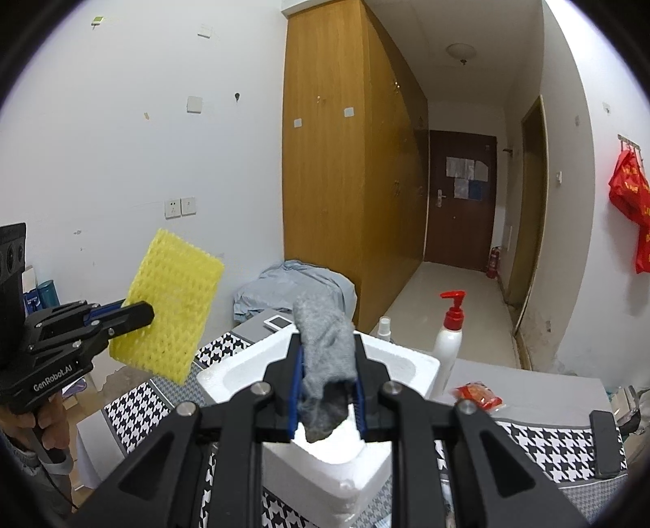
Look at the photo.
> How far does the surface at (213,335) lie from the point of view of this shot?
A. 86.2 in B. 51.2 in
B.
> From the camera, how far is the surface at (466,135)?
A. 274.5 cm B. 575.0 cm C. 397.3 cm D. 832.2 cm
A.
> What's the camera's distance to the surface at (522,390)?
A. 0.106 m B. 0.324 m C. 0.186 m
B.
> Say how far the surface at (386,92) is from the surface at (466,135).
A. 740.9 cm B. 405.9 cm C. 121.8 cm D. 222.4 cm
D.
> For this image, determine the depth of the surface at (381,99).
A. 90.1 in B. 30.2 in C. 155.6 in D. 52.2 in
D.
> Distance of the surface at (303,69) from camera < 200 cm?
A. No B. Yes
B.
